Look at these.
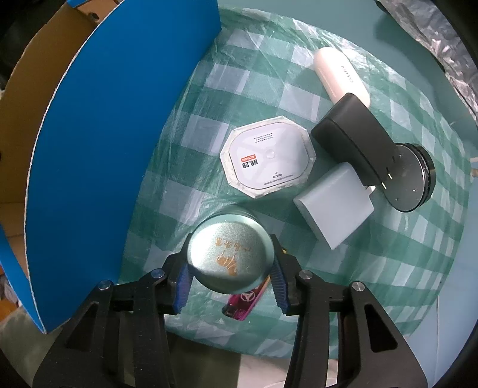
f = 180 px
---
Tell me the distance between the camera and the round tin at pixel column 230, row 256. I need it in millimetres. 93
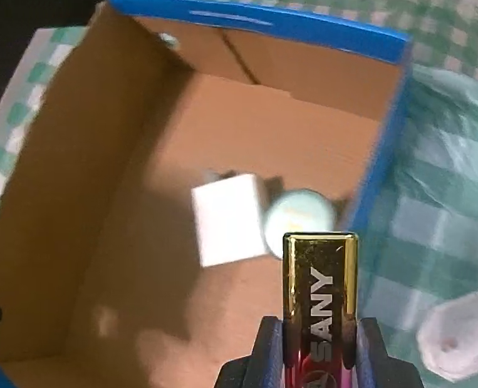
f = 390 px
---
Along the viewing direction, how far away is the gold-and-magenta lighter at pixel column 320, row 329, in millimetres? 109
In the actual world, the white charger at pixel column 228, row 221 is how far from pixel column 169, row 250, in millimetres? 72
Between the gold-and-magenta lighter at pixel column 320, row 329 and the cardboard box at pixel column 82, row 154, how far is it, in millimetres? 257
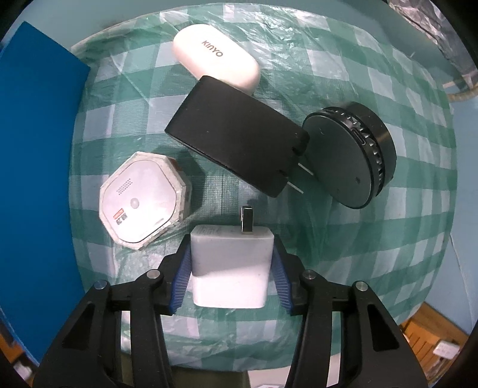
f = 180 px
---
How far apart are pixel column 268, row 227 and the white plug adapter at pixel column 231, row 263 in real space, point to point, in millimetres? 38
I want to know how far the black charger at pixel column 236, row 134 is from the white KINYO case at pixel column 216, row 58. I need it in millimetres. 58
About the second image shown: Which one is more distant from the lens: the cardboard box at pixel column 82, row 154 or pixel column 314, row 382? cardboard box at pixel column 82, row 154
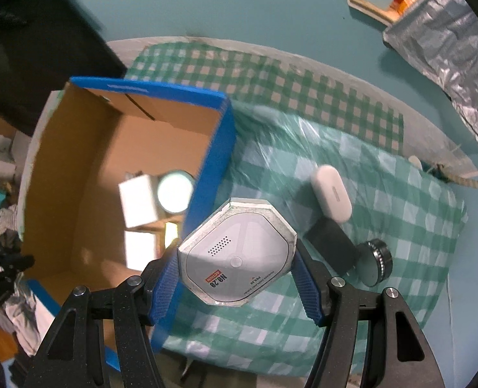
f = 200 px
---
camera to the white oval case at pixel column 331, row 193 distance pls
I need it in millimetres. 216
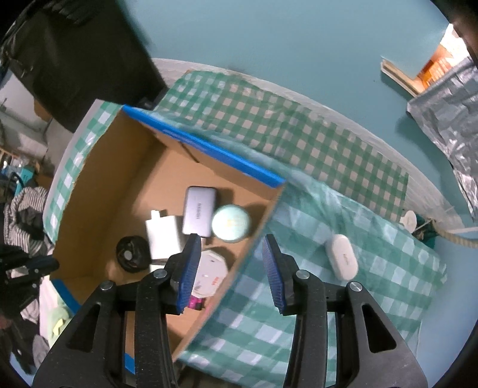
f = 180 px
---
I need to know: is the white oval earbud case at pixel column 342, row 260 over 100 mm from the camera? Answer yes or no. Yes
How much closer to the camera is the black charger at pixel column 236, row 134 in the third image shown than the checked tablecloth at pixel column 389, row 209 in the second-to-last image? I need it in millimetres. 154
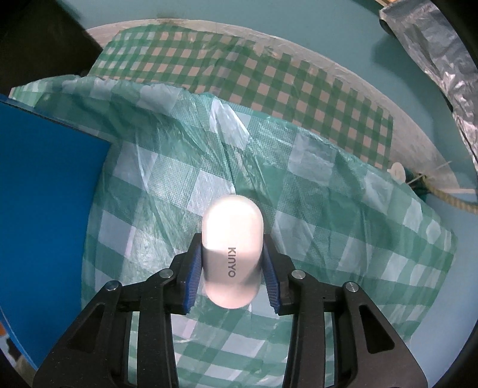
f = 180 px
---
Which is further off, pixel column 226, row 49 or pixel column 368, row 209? pixel column 226, row 49
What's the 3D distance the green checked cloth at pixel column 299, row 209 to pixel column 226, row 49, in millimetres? 542
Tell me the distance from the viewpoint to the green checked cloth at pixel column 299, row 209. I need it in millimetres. 126
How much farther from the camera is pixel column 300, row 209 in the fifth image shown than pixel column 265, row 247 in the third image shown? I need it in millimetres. 156
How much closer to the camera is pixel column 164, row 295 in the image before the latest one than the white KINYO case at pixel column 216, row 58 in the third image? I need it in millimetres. 23
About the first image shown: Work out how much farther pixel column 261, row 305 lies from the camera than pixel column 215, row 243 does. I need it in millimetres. 52
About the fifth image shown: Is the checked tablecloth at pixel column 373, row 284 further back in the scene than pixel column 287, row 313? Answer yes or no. Yes
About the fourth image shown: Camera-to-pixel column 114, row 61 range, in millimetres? 746
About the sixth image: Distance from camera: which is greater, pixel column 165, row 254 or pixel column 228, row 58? pixel column 228, row 58
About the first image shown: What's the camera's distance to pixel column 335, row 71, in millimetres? 114
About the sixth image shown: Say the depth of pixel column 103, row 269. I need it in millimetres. 129
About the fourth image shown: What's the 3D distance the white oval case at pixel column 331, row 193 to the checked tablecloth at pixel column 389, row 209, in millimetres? 120
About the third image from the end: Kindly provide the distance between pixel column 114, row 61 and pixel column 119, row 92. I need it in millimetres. 1001
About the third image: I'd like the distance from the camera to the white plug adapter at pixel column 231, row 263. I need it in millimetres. 103
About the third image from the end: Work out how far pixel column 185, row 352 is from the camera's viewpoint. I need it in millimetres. 229
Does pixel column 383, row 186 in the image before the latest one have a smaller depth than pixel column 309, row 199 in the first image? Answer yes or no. No
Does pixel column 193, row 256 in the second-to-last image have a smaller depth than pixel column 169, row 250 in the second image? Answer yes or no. Yes
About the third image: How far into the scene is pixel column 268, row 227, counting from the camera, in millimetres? 124
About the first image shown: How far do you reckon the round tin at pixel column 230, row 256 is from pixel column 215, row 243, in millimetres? 10
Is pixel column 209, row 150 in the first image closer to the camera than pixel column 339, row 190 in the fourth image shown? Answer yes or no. Yes
